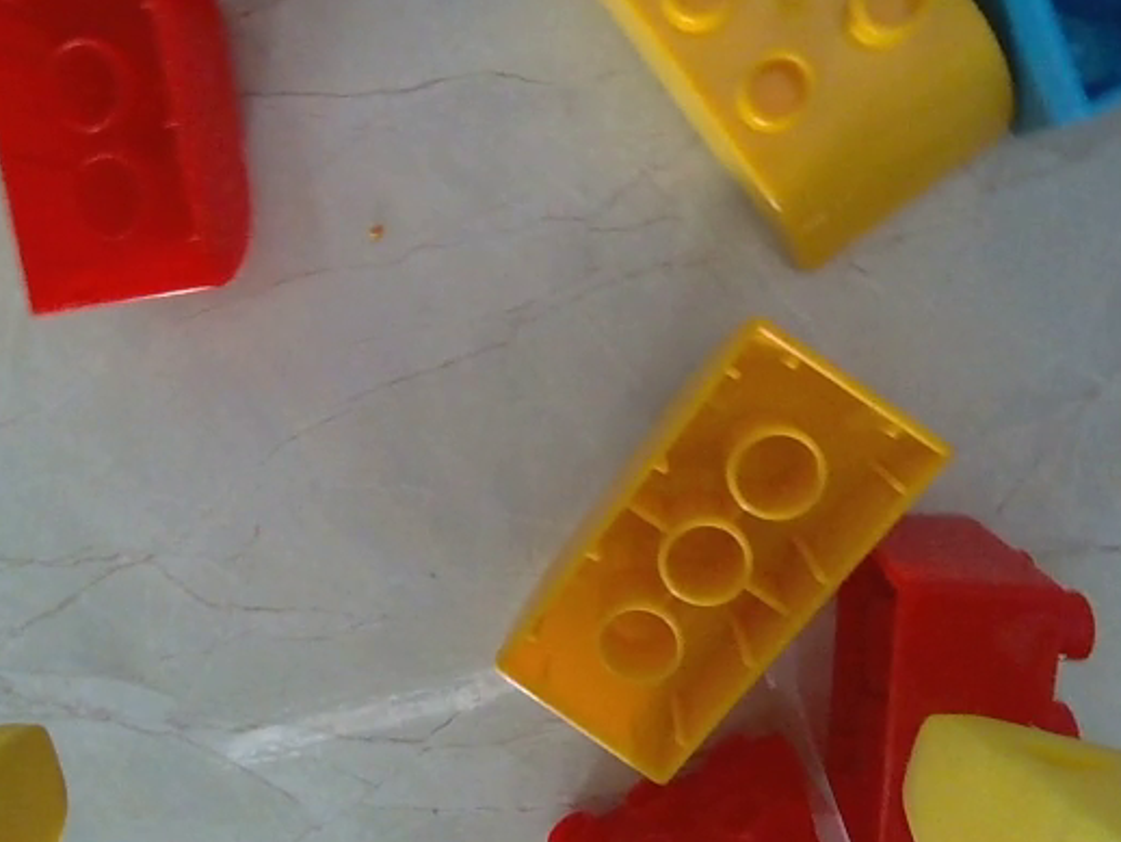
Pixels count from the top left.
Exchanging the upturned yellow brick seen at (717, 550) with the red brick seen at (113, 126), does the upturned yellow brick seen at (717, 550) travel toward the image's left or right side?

left

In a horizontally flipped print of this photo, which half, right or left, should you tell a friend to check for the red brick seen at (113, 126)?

right

